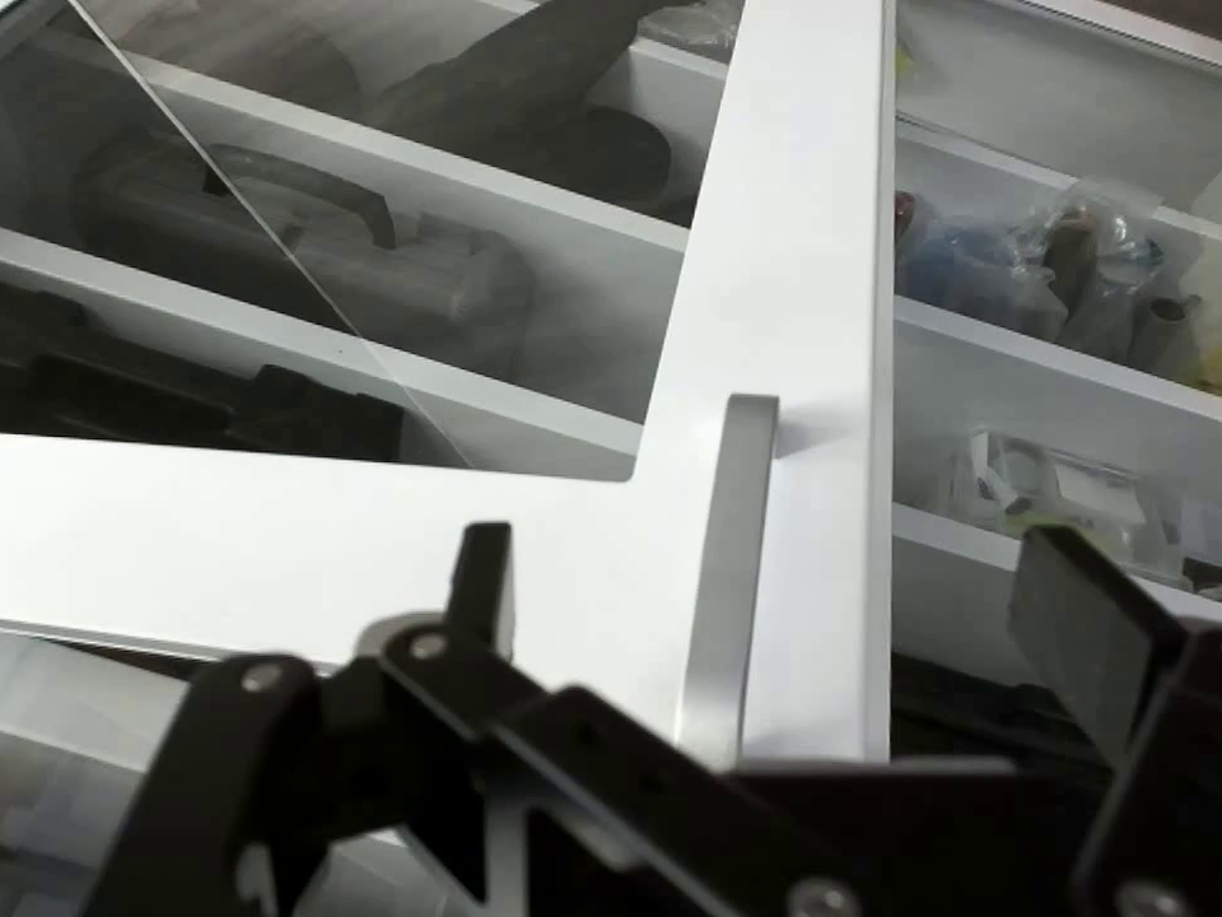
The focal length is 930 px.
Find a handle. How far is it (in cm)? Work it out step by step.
Position in the image: (245, 163)
Opposite edges: (219, 145), (395, 228)
Apparent size = √((395 - 219)² + (228 - 145)²) = 195 px
Real size ≈ 14.7 cm
Depth = focal length · real size / apparent size = 930 · 14.7 / 195 = 70.1 cm
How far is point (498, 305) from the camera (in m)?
0.704
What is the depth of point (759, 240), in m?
0.313
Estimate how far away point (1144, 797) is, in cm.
8.3
